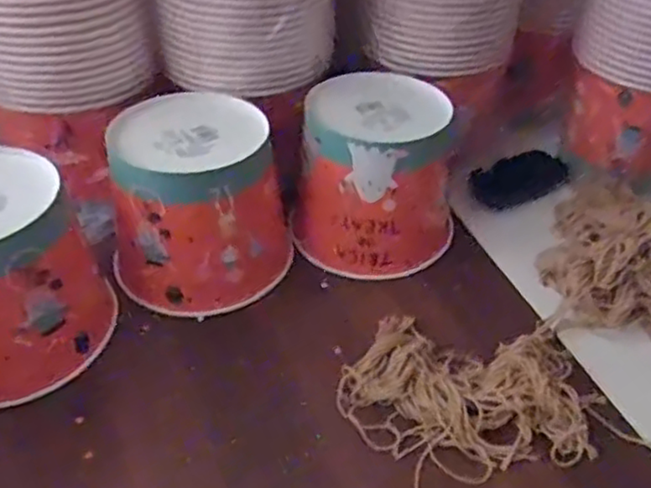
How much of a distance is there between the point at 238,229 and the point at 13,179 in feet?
0.568

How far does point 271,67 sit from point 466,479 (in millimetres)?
377

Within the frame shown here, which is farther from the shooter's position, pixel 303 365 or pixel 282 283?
pixel 282 283

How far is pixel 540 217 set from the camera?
717mm

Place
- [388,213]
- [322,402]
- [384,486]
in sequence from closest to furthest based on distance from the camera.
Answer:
[384,486] → [322,402] → [388,213]

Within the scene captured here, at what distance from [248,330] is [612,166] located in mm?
442

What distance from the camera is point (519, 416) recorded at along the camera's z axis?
49.2 cm

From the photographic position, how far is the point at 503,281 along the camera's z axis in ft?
2.095

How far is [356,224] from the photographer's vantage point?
60.5 cm

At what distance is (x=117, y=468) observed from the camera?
47.8cm

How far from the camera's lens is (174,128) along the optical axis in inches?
22.92

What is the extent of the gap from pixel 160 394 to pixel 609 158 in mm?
531

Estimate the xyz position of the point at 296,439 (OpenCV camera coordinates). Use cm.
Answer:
(-2.1, 14.4, 49.5)

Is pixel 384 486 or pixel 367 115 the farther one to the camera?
pixel 367 115

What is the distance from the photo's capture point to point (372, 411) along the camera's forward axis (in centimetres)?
51.6

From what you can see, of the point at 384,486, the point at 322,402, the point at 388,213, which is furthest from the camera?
the point at 388,213

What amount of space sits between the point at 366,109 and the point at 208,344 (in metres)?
0.253

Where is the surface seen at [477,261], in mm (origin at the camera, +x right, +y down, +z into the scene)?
(150, 17, 658)

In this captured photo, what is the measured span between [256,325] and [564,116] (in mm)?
416

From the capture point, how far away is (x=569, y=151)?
75.4 cm

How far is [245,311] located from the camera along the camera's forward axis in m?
0.594

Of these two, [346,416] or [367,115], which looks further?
[367,115]

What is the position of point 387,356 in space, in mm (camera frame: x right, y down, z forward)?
(48, 88, 524)
